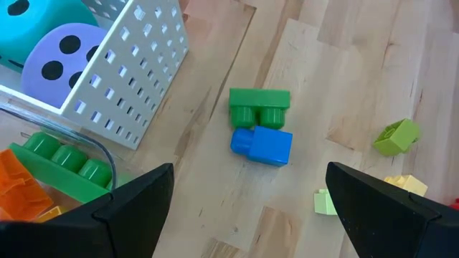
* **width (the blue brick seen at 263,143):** 3 centimeters
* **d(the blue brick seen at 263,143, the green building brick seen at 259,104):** 4 centimeters
